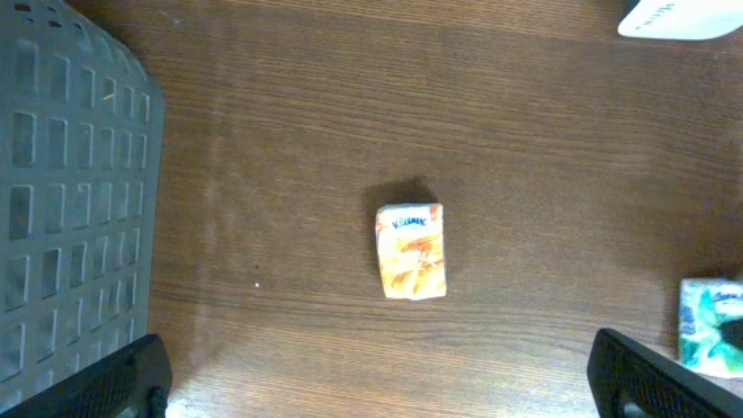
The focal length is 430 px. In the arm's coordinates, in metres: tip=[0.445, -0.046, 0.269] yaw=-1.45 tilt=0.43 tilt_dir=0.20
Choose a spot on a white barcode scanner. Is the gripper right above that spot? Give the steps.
White barcode scanner: at (688, 3)
Going straight down, the gripper lands at: (392, 239)
Gap right in the image ≈ 0.212 m
Gap up in the image ≈ 0.176 m
Image right, in the arm's axes = (cos(yaw), sin(yaw)) = (cos(-1.45), sin(-1.45)) = (0.121, -0.993)
Image up, in the arm's axes = (-sin(yaw), cos(yaw)) = (0.993, 0.121)
Move = gap right × image right + gap up × image up = 0.212 × (0.121, -0.993) + 0.176 × (0.993, 0.121) = (0.200, -0.189) m
Goal = tip + move = (0.445, -0.046) + (0.200, -0.189) = (0.645, -0.235) m
Length of the move = √(0.200² + (-0.189)²) = 0.275 m
Lined up (within 0.02 m)? 0.275 ≥ 0.02, so no
